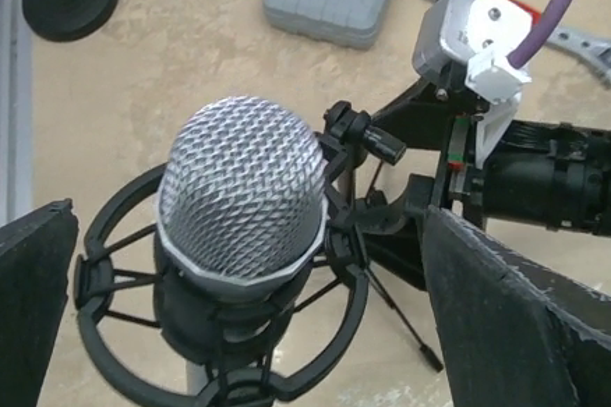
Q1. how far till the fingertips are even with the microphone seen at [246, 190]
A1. Roughly 0.007 m ahead of the tips.

